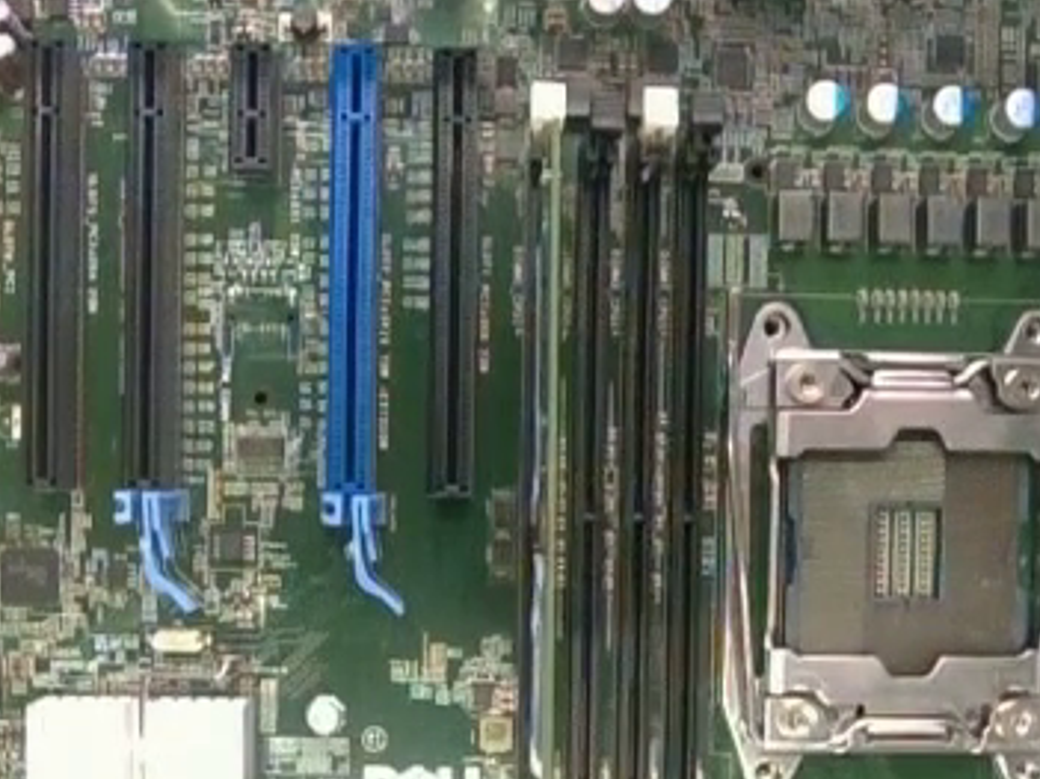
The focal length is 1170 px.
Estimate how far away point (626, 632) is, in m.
0.243
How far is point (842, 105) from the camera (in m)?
0.237
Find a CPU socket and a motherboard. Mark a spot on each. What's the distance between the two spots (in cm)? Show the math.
CPU socket: pixel (911, 608), depth ≈ 24.4 cm
Motherboard: pixel (626, 333), depth ≈ 24.2 cm
Offset across the image ≈ 8.3 cm
Depth offset = 24.4 − 24.2 = 0.2 cm
Distance = √(offset across the image² + depth offset²) = √(8.3² + 0.2²) = 8.3 cm
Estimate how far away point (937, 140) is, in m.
0.245
